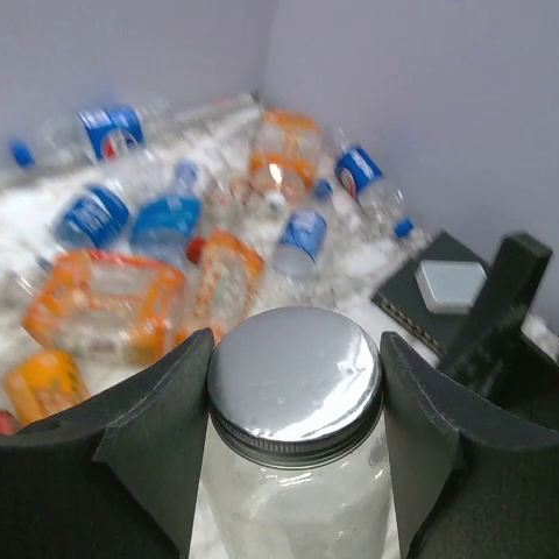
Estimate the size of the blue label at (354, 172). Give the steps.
Physical size ≈ 6.1 cm
Endpoints: (341, 183), (370, 160)
Size in the image = √((370 - 341)² + (183 - 160)²) = 37 px
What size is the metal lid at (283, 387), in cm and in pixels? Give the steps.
Physical size ≈ 4.9 cm
Endpoints: (209, 387), (380, 387)
Size in the image = 380 - 209 = 171 px
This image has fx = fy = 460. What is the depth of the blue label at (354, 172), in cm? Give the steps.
Depth = focal length · physical size / size in the image = 460 · 6.1 / 37 = 75.8 cm
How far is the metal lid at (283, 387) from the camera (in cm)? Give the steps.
Depth = focal length · physical size / size in the image = 460 · 4.9 / 171 = 13.2 cm
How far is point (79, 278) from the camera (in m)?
0.486
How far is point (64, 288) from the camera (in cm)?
47.5
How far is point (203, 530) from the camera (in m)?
0.417
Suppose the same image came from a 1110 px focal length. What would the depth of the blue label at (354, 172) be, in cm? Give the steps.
Depth = focal length · physical size / size in the image = 1110 · 6.1 / 37 = 183.0 cm
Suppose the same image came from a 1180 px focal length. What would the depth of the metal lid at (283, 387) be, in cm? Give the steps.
Depth = focal length · physical size / size in the image = 1180 · 4.9 / 171 = 33.8 cm
